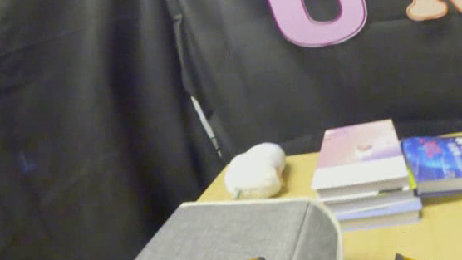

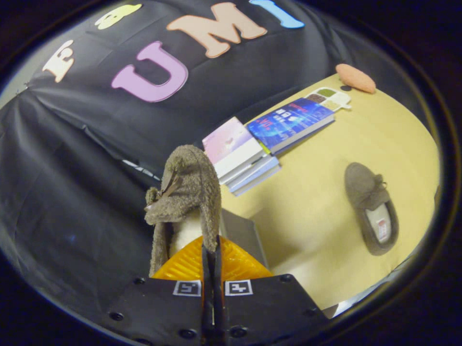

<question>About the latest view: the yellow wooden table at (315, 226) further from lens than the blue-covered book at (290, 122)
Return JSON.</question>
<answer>{"estimate": false}</answer>
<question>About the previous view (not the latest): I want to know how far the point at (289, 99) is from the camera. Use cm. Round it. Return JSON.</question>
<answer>{"estimate_cm": 88}</answer>
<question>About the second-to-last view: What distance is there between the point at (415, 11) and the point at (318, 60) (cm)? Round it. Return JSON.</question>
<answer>{"estimate_cm": 34}</answer>
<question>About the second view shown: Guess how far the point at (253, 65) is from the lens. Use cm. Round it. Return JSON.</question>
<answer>{"estimate_cm": 57}</answer>
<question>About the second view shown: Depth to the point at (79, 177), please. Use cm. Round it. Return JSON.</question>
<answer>{"estimate_cm": 46}</answer>
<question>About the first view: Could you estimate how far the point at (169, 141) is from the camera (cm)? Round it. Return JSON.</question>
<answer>{"estimate_cm": 86}</answer>
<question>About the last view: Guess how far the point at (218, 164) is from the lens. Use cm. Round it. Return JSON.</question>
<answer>{"estimate_cm": 46}</answer>
